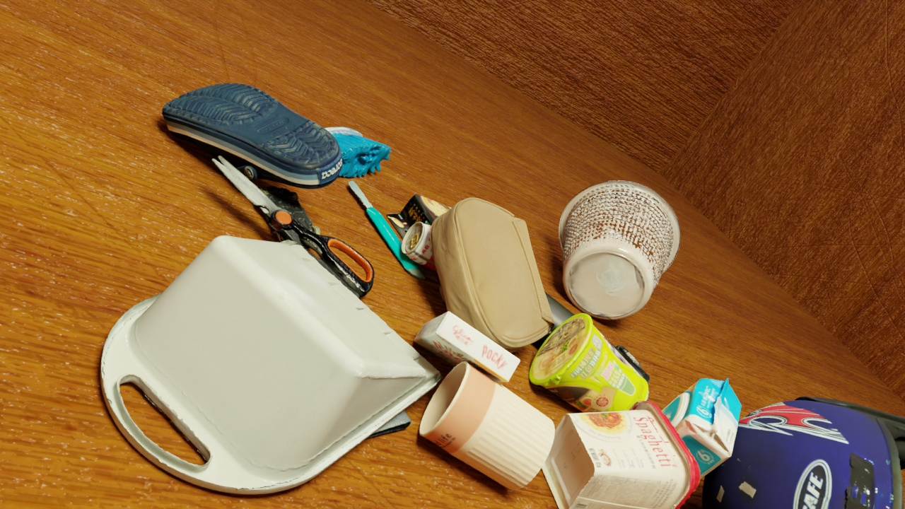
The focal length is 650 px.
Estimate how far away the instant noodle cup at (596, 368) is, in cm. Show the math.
Opposite edges: (556, 327), (629, 409)
Physical size: about 14.1 cm
Size in pixels = sqrt((629 - 556)^2 + (409 - 327)^2) = 110 px
Distance = focal length * physical size / size in pixels = 650 * 14.1 / 110 = 83.3 cm
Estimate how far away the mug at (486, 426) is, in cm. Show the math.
Opposite edges: (433, 393), (544, 462)
Physical size: about 12.9 cm
Size in pixels = sqrt((544 - 433)^2 + (462 - 393)^2) = 131 px
Distance = focal length * physical size / size in pixels = 650 * 12.9 / 131 = 64.0 cm
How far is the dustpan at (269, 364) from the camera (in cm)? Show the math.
Opposite edges: (148, 459), (351, 290)
Physical size: about 22.9 cm
Size in pixels = sqrt((351 - 148)^2 + (459 - 290)^2) = 264 px
Distance = focal length * physical size / size in pixels = 650 * 22.9 / 264 = 56.4 cm
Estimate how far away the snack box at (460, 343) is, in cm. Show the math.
Opposite edges: (425, 323), (512, 375)
Physical size: about 10.7 cm
Size in pixels = sqrt((512 - 425)^2 + (375 - 323)^2) = 101 px
Distance = focal length * physical size / size in pixels = 650 * 10.7 / 101 = 68.9 cm
